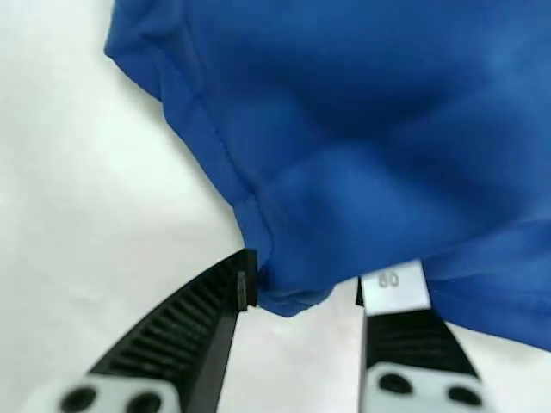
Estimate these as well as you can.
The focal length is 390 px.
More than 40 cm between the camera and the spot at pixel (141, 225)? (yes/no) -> No.
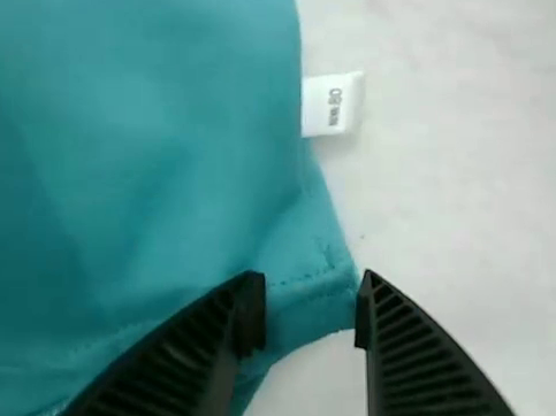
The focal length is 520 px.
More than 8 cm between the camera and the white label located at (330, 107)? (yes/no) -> Yes.
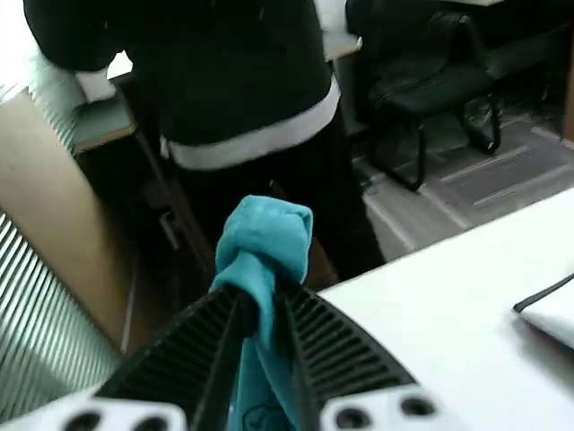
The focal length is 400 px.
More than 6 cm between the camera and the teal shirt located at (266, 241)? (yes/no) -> Yes.
